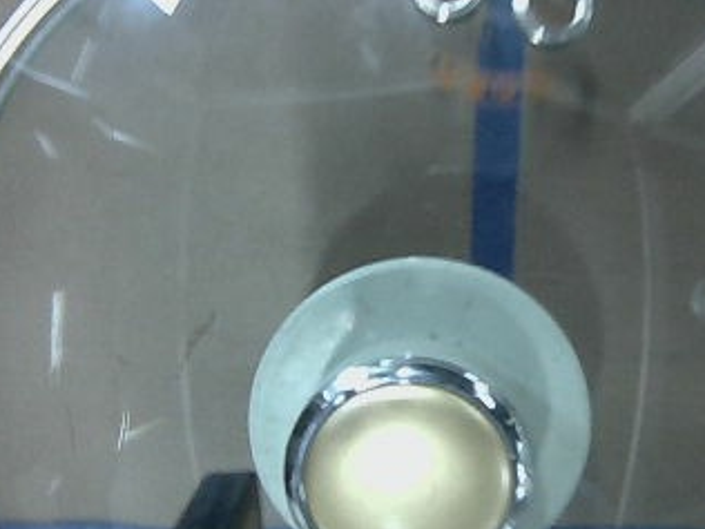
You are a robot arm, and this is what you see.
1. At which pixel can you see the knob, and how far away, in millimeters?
(409, 476), 162 mm
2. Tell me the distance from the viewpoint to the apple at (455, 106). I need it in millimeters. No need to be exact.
There isn't an apple in this view.
